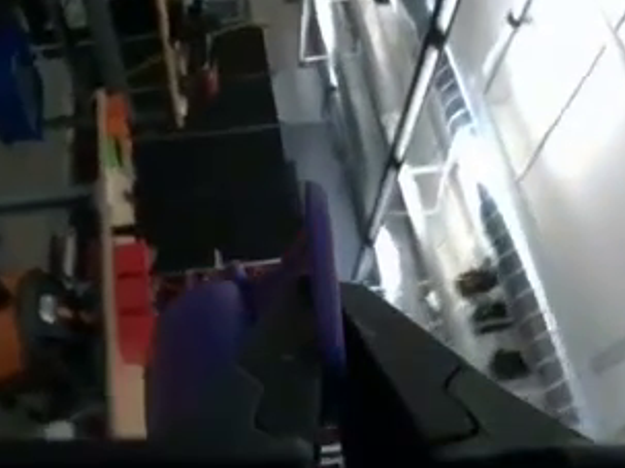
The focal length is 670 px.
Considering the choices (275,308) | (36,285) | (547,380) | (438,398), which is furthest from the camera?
(547,380)

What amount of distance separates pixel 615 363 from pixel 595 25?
1.933m

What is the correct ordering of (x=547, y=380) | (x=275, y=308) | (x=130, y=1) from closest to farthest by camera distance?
(x=275, y=308), (x=130, y=1), (x=547, y=380)

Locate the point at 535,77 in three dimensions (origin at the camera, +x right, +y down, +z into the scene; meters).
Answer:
(1.464, -1.040, 4.457)

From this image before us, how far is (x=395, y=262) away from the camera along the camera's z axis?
5670mm

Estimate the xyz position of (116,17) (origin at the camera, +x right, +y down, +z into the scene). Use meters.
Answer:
(-1.096, -1.210, 3.602)

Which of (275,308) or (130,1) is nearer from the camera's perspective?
(275,308)

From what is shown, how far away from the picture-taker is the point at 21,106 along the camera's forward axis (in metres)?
3.403

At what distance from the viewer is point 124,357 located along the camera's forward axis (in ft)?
8.322

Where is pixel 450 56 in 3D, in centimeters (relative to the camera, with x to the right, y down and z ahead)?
(107.0, -138.8, 521.8)

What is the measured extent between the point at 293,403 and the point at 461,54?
553.2 cm

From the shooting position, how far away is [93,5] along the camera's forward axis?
3.406 m

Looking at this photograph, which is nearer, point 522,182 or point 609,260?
point 609,260

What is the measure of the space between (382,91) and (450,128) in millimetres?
871

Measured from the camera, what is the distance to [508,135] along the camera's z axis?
189.57 inches

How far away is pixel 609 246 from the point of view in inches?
155.62

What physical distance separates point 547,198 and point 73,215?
2.992 meters

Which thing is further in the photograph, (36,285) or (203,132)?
(203,132)

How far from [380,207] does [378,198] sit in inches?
3.38

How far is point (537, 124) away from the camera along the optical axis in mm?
4484

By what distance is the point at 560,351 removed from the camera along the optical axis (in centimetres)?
421.5

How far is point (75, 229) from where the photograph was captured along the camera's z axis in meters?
3.555
